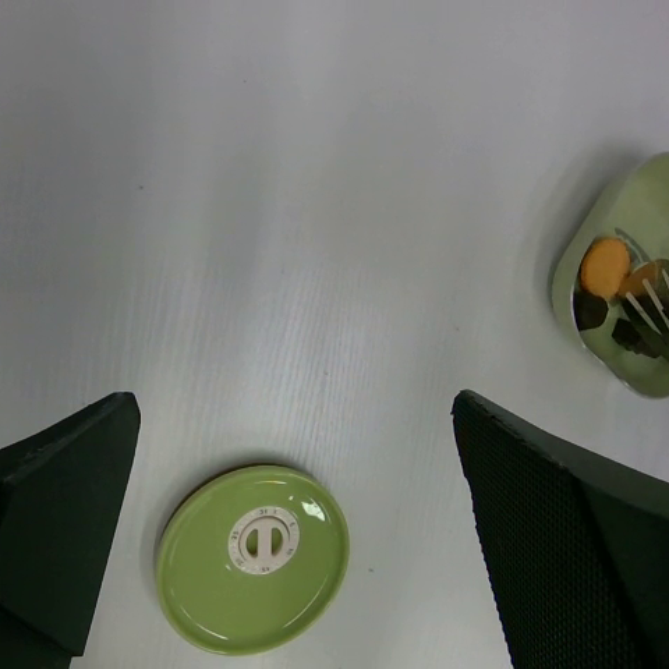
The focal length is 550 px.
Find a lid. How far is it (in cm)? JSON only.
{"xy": [254, 549], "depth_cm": 31.5}
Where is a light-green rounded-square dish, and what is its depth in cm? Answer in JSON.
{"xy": [665, 208], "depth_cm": 37.8}
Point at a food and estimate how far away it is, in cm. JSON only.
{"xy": [606, 261], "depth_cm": 36.8}
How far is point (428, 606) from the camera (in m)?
0.377
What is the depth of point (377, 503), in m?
0.349
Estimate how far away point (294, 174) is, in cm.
29.9
